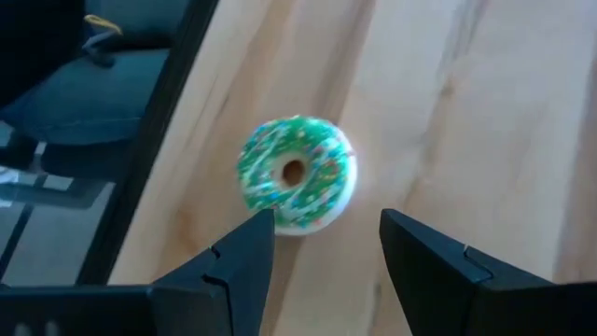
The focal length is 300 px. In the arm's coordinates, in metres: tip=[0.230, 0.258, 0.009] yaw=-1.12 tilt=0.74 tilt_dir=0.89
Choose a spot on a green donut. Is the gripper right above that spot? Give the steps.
Green donut: at (296, 175)
Where the gripper would land: (347, 226)
Offset right in the picture ≈ -0.017 m
Offset up in the picture ≈ 0.020 m
Picture right, in the arm's axes = (cos(yaw), sin(yaw)) = (cos(-1.12), sin(-1.12)) = (0.436, -0.900)
Picture up, in the arm's axes = (-sin(yaw), cos(yaw)) = (0.900, 0.436)
Move = offset right × picture right + offset up × picture up = -0.017 × (0.436, -0.900) + 0.020 × (0.900, 0.436) = (0.011, 0.024) m
New position = tip + move = (0.230, 0.258) + (0.011, 0.024) = (0.241, 0.282) m
Distance to move = √(0.011² + 0.024²) = 0.026 m
Lined up (within 0.02 m)? 0.026 ≥ 0.02, so no
